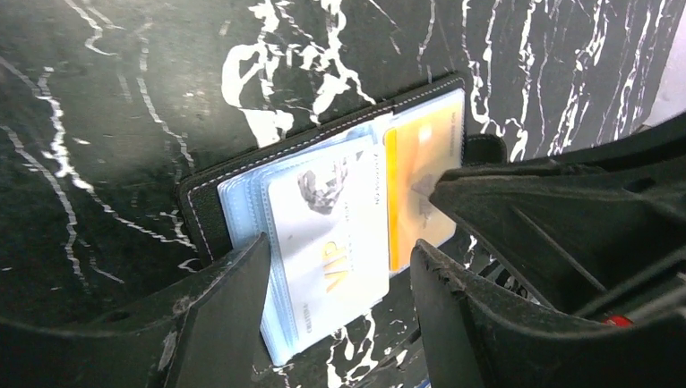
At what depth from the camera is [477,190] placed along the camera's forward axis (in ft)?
0.558

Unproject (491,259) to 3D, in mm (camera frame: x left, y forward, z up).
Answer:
(-124, 321, -55)

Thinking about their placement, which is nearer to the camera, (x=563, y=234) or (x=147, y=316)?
(x=147, y=316)

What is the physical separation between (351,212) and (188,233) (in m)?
0.070

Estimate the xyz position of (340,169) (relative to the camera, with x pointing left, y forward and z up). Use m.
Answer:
(0.001, 0.163, 0.010)

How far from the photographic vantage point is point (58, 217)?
0.359ft

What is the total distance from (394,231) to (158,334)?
5.90 inches

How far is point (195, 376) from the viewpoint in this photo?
0.257 ft

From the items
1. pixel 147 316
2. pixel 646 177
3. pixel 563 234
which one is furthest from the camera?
pixel 563 234

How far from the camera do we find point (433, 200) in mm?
188

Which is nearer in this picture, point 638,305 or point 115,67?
point 115,67

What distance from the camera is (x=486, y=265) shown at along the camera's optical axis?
1.044 feet

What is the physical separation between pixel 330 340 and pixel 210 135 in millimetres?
137

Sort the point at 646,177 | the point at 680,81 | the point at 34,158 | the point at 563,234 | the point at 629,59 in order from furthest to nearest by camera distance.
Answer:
the point at 680,81 > the point at 629,59 > the point at 563,234 > the point at 646,177 > the point at 34,158

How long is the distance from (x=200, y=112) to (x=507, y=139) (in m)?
0.213

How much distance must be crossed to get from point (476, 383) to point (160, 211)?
0.348ft

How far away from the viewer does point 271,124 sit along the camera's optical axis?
0.471 feet

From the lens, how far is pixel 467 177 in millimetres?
178

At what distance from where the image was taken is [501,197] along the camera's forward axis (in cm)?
16.6

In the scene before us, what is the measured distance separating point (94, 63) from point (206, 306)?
0.235 ft

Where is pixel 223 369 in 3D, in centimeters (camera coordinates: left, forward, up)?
(3.0, 9.5, -4.4)

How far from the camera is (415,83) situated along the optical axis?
0.615 ft
